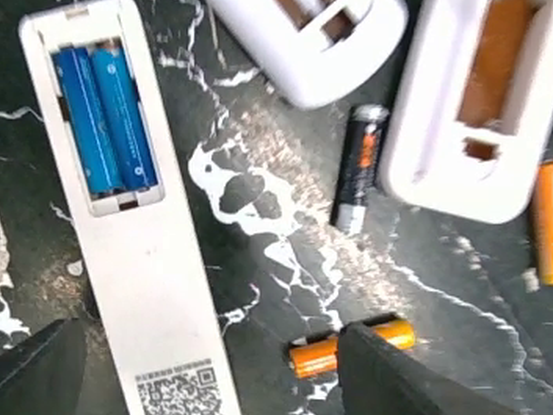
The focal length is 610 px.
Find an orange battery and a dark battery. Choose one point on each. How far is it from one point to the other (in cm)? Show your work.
Orange battery: pixel (552, 201), depth ≈ 20.7 cm
Dark battery: pixel (367, 119), depth ≈ 19.8 cm
Offset in the image plane ≈ 7.0 cm
Depth offset = 20.7 - 19.8 = 0.9 cm
Total distance = sqrt(offset in the image plane^2 + depth offset^2) = sqrt(7.0^2 + 0.9^2) = 7.1 cm
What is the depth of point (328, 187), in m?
0.210
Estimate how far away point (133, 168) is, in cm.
18.4
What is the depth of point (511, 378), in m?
0.227
